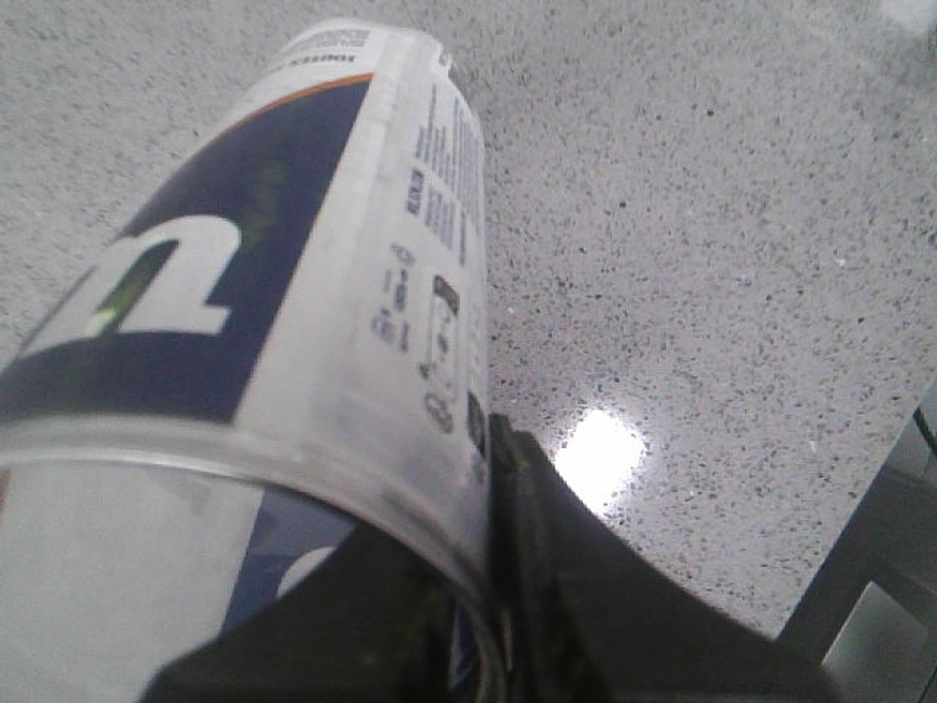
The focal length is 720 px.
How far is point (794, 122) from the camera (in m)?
0.32
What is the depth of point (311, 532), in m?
0.16
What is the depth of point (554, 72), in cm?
32.3
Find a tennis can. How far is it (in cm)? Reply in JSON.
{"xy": [245, 410], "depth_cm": 8.3}
